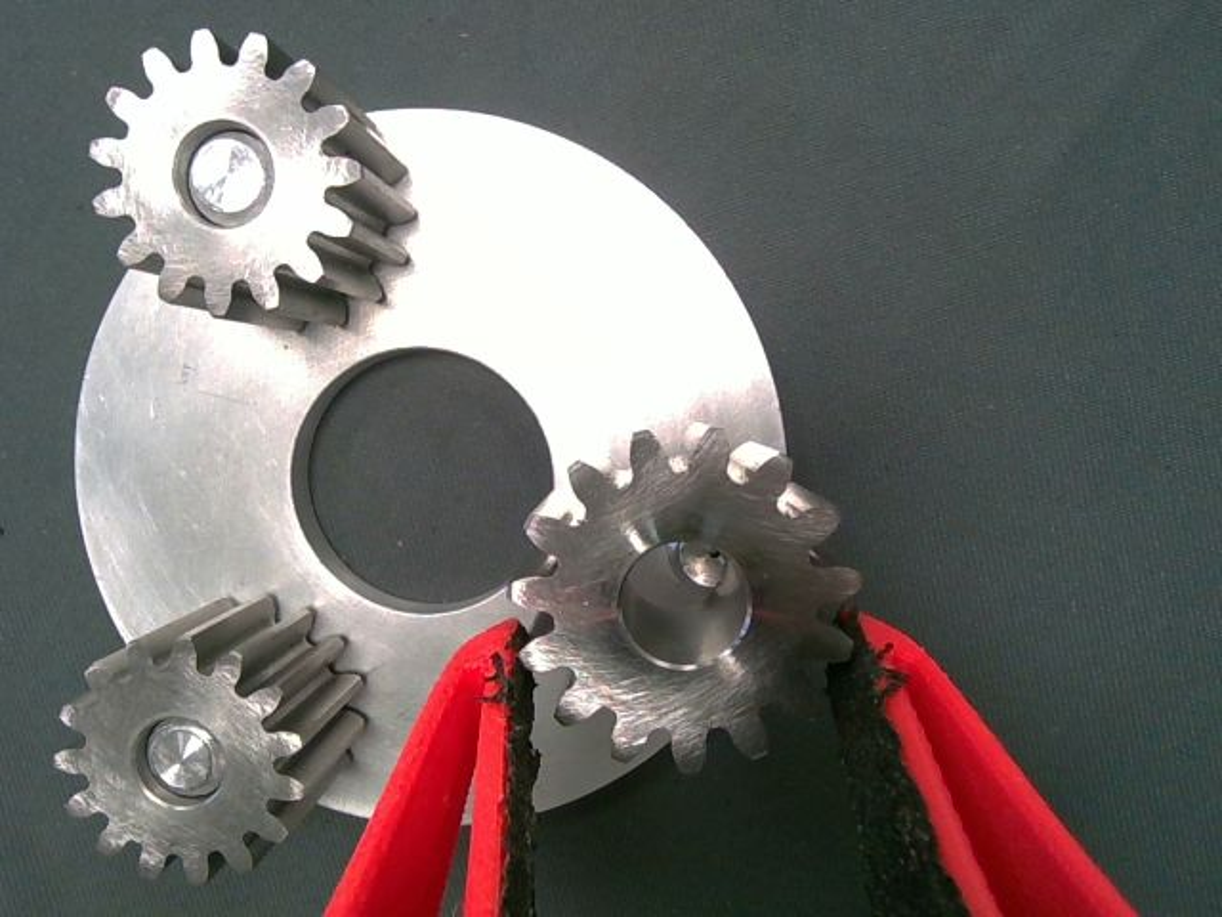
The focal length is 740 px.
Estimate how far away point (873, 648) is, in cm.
8.4
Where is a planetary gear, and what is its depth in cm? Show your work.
Position in the image: (260, 190)
Opposite edges: (159, 290), (337, 94)
Size in pixels = sqrt((337 - 159)^2 + (290 - 94)^2) = 265 px
Actual size: about 4.1 cm
Depth = focal length * actual size / size in pixels = 740 * 4.1 / 265 = 11.4 cm
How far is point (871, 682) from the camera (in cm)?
8.1
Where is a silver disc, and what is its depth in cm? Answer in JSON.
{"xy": [554, 276], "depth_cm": 13.4}
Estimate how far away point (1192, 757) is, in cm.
14.5
